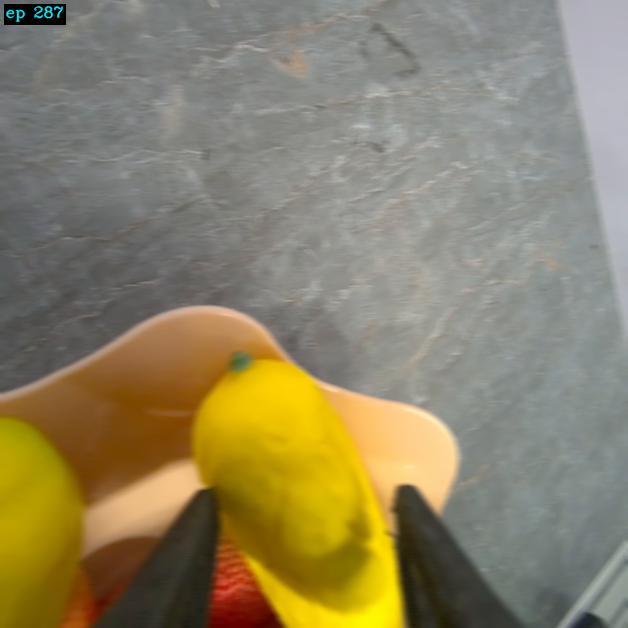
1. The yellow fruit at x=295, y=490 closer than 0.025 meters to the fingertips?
yes
